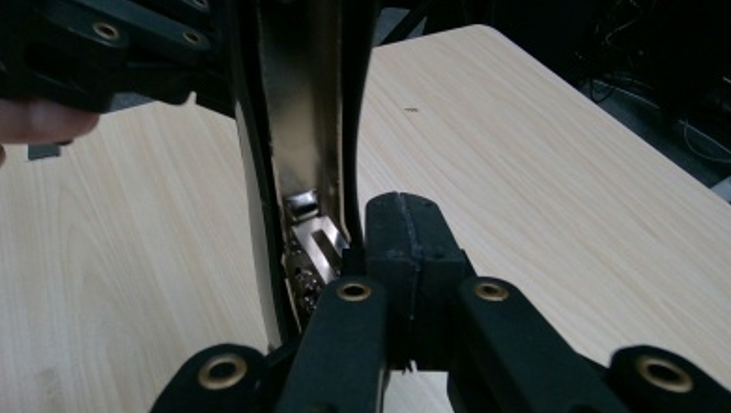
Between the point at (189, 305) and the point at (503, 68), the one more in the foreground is the point at (189, 305).
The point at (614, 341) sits 29.4 cm from the camera.
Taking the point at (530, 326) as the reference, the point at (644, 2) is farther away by 153.3 cm.
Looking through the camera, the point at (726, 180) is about 138.4 cm away.
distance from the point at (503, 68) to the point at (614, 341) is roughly 32.8 cm
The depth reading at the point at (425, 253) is 8.4 cm.
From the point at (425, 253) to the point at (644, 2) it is 203.6 cm.
